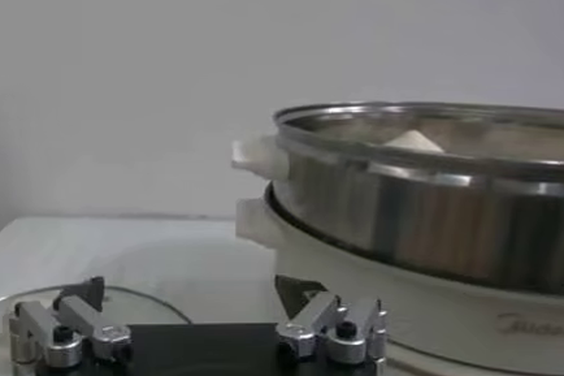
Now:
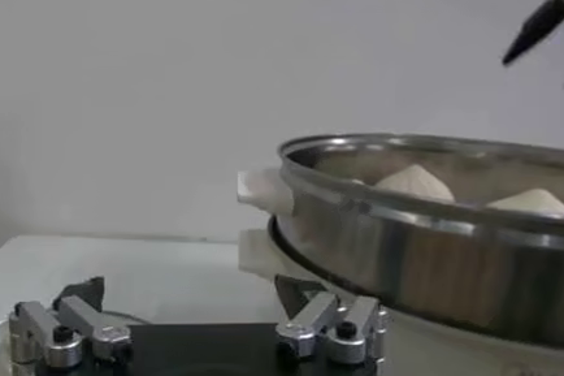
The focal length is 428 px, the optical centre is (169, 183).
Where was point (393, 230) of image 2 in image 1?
[390, 187]
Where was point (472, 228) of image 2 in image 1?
[468, 179]
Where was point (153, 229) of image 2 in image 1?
[154, 208]
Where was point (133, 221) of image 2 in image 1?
[133, 201]
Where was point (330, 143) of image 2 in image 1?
[326, 112]
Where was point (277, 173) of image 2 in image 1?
[273, 140]
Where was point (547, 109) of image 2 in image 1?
[548, 77]
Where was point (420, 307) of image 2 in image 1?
[417, 262]
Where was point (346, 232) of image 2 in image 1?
[343, 191]
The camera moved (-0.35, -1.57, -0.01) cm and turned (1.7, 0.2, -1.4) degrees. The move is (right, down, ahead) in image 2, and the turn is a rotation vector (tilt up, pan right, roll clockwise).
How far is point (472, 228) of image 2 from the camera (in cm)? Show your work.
In image 1: (468, 179)
Lens distortion: small
Corrected for the turn = (468, 179) rotated by (-1.7, -0.2, 1.4) degrees = (466, 199)
Disparity in y = 199 − 228 = -29 px
Pixels from centre = 199 − 183 = 16 px
Depth = (focal length × move down − pixels from centre × move ahead) ÷ disparity = (428 × (-1.57) − 16 × (-0.01)) ÷ (-29) = (-671.96 − (-0.16)) ÷ (-29) = -671.8 ÷ (-29) = 23.2 cm
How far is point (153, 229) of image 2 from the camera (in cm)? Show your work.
In image 1: (154, 208)
Lens distortion: small
Corrected for the turn = (154, 208) rotated by (-1.7, -0.2, 1.4) degrees = (152, 220)
Disparity in y = 220 − 229 = -9 px, too small to triangulate
Estimated depth ≈ 74.8 cm
